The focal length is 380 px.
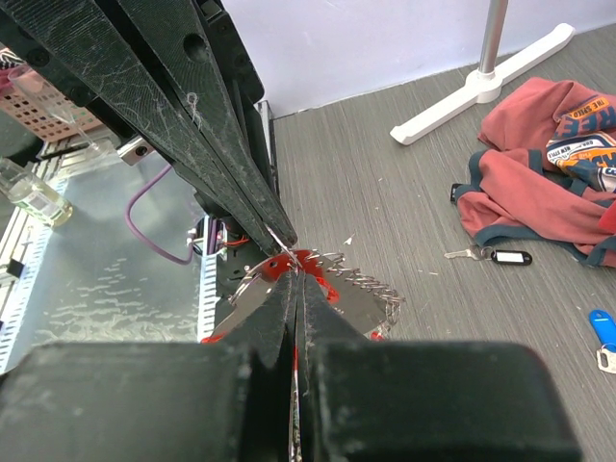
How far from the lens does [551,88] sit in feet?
1.573

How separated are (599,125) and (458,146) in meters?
0.182

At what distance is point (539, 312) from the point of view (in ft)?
1.437

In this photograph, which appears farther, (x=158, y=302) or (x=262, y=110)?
(x=262, y=110)

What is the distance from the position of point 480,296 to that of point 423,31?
1.677 feet

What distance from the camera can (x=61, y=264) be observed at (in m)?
0.688

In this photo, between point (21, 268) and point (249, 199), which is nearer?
point (249, 199)

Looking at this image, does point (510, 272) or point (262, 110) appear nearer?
point (510, 272)

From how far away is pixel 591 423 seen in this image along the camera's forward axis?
14.63 inches

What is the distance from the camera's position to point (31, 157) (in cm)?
127.4

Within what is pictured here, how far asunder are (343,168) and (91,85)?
0.538m

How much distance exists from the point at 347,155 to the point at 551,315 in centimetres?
38.1

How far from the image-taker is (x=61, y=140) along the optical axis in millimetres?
925

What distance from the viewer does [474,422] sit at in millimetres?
30

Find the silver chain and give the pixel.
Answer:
(375, 281)

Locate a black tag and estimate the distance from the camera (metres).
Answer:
[493, 254], 0.484 metres

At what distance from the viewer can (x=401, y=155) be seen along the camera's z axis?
620 mm

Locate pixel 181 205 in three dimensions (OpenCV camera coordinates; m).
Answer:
(-0.222, -0.055, 0.691)

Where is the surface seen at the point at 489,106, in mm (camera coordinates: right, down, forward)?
(312, -216, 628)
